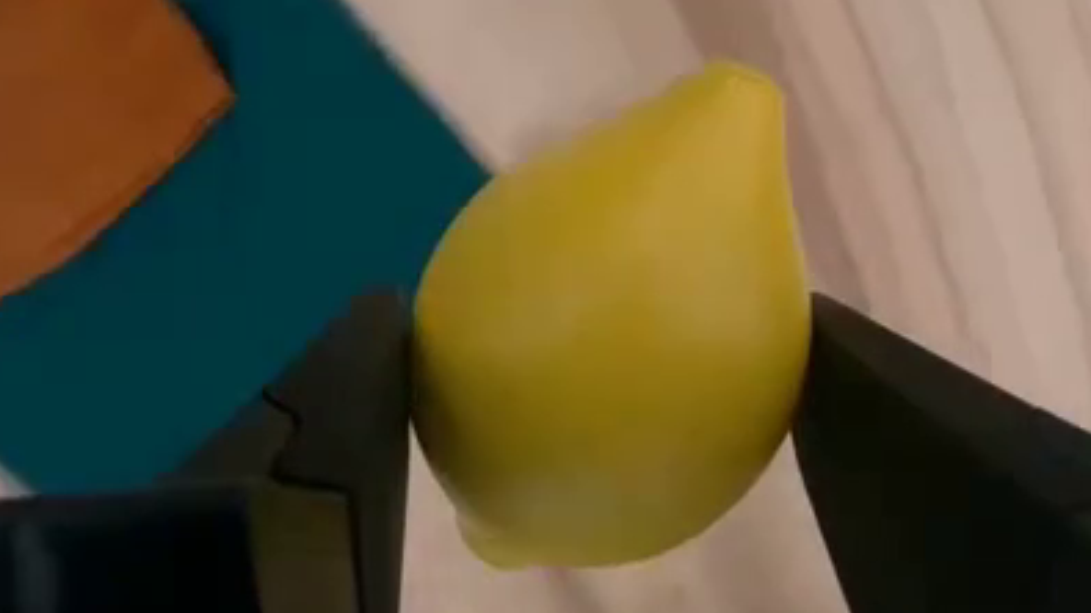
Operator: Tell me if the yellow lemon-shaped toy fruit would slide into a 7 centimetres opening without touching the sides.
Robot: yes
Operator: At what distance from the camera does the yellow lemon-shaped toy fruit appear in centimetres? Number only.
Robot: 8.7
